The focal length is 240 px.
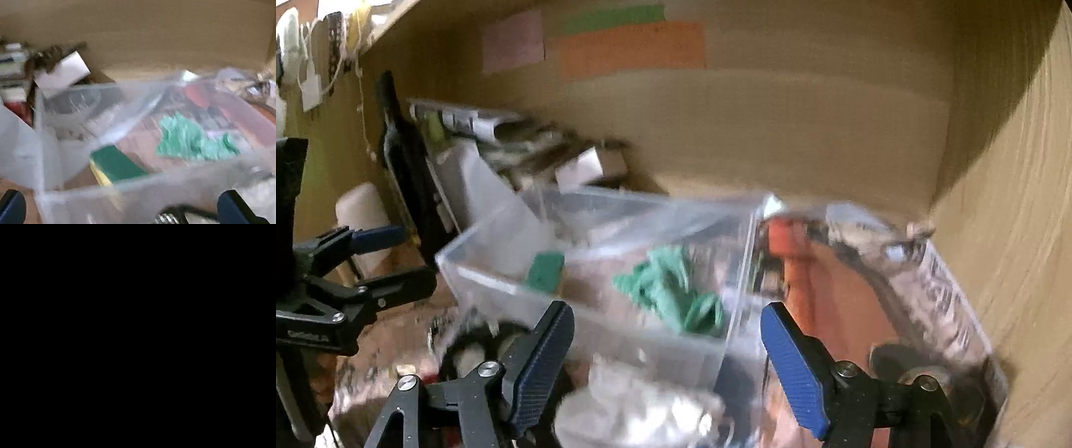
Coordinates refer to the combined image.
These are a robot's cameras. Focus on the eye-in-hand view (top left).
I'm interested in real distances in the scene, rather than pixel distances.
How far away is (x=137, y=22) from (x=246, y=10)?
23.8cm

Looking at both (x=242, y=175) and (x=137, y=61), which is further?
(x=137, y=61)

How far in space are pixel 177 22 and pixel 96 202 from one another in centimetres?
33.9

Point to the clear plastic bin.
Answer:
(159,185)

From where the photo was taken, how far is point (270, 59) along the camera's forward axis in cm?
48.8

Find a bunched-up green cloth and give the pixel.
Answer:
(190,139)

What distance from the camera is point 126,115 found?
34.0cm

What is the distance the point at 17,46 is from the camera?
0.280 meters

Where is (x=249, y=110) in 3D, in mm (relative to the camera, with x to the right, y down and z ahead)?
(142, -3, 275)

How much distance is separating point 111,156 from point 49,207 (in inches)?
4.11

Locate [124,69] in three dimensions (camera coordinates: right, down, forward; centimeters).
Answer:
(-2.3, -7.5, 40.7)

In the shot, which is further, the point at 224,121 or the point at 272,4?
the point at 272,4

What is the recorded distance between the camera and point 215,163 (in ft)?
0.590

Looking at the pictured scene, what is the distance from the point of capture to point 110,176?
0.214m

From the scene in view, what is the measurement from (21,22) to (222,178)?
33.6 cm

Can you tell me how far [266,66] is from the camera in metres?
0.504

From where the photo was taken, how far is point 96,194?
0.147m

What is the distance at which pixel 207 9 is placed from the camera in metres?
0.393

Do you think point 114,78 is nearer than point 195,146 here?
No
